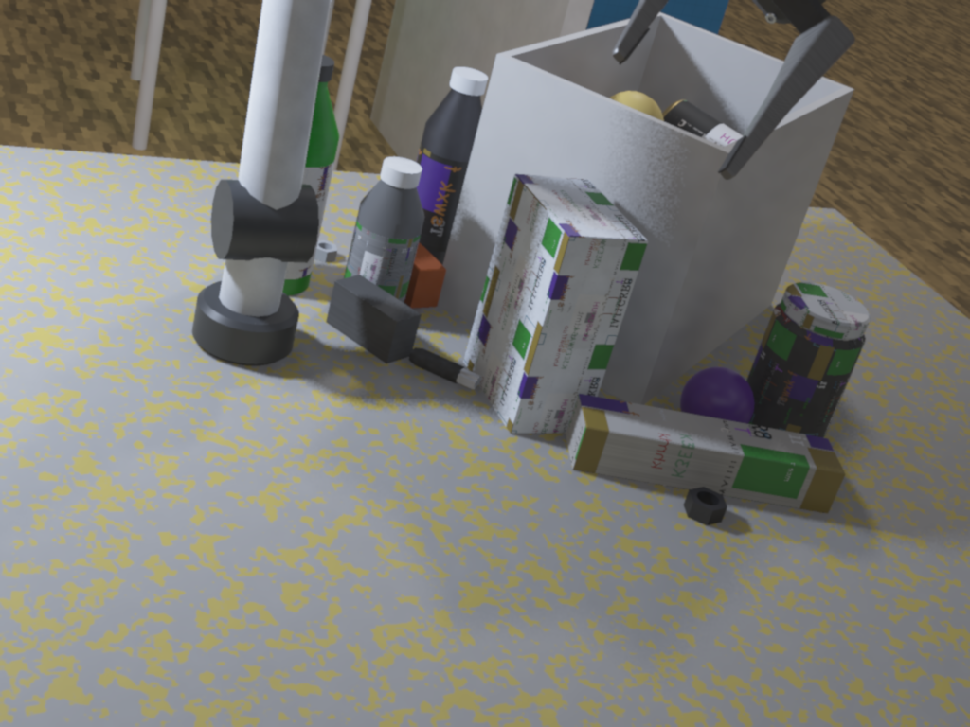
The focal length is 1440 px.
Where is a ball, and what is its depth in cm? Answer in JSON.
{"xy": [718, 395], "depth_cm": 108.3}
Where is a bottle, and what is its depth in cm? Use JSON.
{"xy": [448, 156], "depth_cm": 121.5}
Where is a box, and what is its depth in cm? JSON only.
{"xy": [703, 453], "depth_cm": 102.9}
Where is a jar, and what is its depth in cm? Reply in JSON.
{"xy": [806, 359], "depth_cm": 109.5}
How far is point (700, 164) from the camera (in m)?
1.04
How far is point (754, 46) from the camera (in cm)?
471.9
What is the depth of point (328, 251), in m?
1.22
